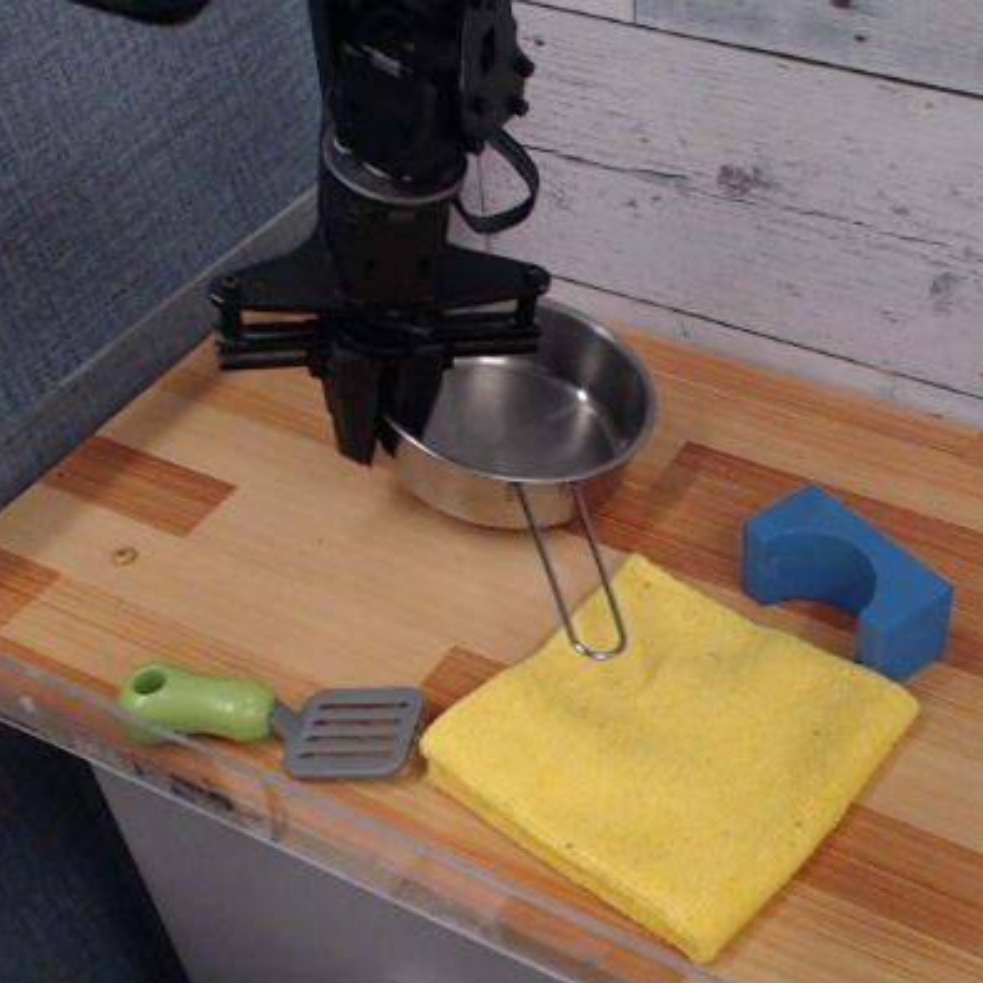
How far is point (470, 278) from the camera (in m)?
0.467
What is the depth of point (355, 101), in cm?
40.4
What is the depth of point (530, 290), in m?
0.470
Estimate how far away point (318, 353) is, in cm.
46.4
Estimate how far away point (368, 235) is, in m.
0.429
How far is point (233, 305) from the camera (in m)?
0.439
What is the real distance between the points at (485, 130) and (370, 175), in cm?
3.4
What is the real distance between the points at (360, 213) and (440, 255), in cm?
2.9
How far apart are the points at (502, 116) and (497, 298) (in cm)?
6.1
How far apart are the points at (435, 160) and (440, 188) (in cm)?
0.8
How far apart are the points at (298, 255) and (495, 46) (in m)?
0.097
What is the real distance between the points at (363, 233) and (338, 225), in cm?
1.9
